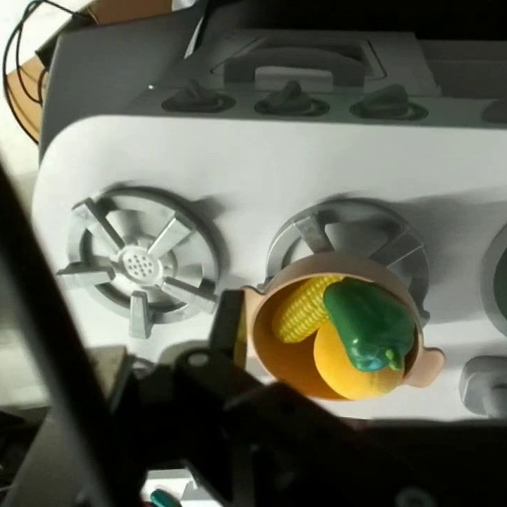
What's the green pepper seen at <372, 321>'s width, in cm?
About 4.4 cm.
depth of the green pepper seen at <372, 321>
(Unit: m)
It's roughly 0.310 m from the lens.
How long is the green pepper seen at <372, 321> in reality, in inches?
Best guess, 2.5 in.
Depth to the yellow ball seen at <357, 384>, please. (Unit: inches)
Approximately 13.9 in.
